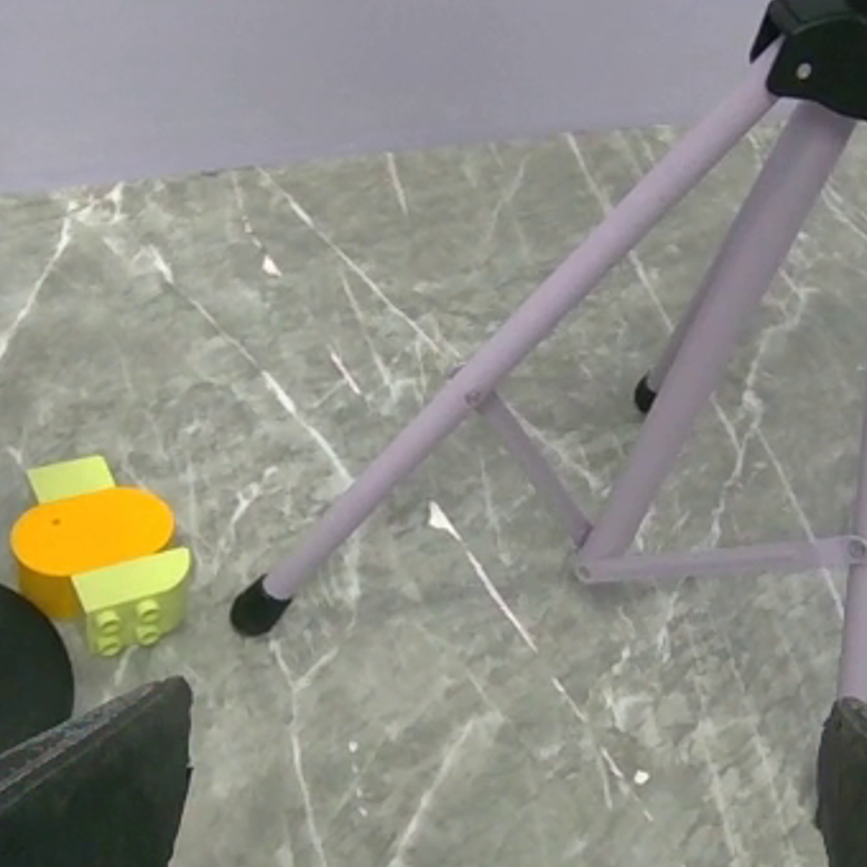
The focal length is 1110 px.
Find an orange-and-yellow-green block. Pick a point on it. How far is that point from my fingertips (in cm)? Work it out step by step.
Where the fingertips would meet: at (500, 713), depth ≈ 14.9 cm
Orange-and-yellow-green block: at (100, 564), depth ≈ 44.1 cm
Ahead = object depth − fingertip depth = 44.1 − 14.9 = 29.2 cm
Right of the fingertips ≈ -17.3 cm
Down from the fingertips ≈ -2.5 cm
Distance = √(ahead² + right² + down²) = √(29.2² + (-17.3)² + (-2.5)²) = 34.0 cm
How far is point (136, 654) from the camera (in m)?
0.459
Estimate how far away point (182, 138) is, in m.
0.640
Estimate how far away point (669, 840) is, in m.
0.477
